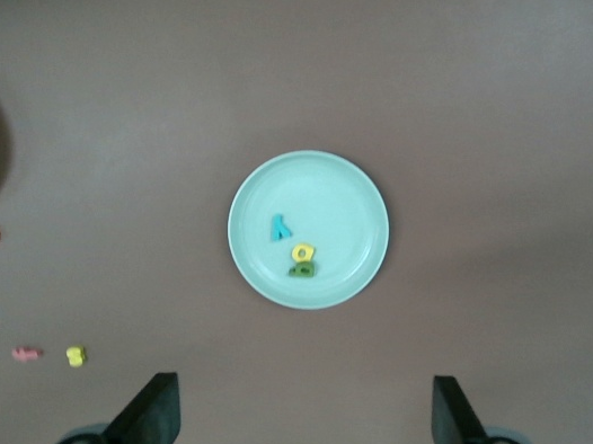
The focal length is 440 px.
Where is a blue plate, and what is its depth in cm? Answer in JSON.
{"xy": [332, 207], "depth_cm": 55.2}
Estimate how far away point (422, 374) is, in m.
0.60
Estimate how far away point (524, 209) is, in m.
0.56
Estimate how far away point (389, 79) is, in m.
0.53
